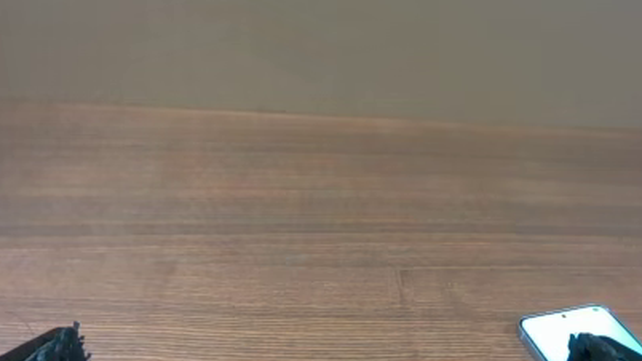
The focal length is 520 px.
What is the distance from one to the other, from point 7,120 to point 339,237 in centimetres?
40.9

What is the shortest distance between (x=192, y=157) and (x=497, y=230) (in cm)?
30.1

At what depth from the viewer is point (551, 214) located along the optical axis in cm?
46.1

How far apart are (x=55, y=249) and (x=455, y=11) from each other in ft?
1.50

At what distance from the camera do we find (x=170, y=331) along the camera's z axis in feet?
1.07

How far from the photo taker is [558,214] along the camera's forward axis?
1.516 ft

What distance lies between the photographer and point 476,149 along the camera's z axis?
0.57 metres

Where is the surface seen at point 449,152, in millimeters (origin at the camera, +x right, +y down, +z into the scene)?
(140, -30, 560)

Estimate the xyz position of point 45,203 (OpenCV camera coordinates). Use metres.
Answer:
(-0.232, 0.020, 0.442)

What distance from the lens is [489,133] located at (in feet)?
2.00

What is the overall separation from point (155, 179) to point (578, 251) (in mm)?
374

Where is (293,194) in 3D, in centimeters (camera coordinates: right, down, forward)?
(-2.5, 1.2, 47.4)

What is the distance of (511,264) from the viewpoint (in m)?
0.40

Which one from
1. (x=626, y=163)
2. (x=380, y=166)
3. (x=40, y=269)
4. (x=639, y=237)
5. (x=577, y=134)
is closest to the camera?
(x=40, y=269)

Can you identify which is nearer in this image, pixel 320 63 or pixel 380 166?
pixel 380 166

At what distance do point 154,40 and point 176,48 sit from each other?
0.03m

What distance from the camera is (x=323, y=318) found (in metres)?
0.34

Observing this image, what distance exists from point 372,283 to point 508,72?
36.0 centimetres

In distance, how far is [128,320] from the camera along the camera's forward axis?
33.2 centimetres

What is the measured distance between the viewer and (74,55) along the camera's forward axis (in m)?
0.59

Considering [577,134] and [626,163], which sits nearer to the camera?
[626,163]

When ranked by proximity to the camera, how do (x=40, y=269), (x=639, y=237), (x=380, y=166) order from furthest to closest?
(x=380, y=166), (x=639, y=237), (x=40, y=269)

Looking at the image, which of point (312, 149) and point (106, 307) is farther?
point (312, 149)
